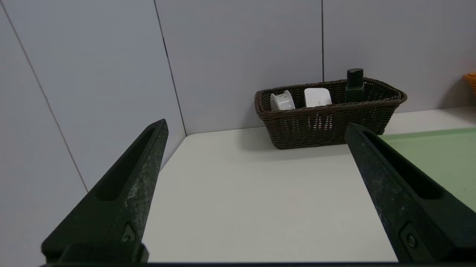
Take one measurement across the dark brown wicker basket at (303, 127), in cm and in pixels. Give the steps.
Real span ≈ 25.9 cm
Edge pixels: (262, 120), (398, 105)
Span in pixels = √((398 − 262)² + (120 − 105)²) = 137 px
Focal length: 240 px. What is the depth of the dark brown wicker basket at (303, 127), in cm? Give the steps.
Depth = focal length × real span ÷ span in pixels = 240 × 25.9 ÷ 137 = 45.4 cm
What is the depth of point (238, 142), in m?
0.60
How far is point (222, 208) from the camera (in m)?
0.37
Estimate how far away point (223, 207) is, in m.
0.38
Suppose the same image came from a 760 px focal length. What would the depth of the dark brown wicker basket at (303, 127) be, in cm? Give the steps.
Depth = focal length × real span ÷ span in pixels = 760 × 25.9 ÷ 137 = 143.7 cm
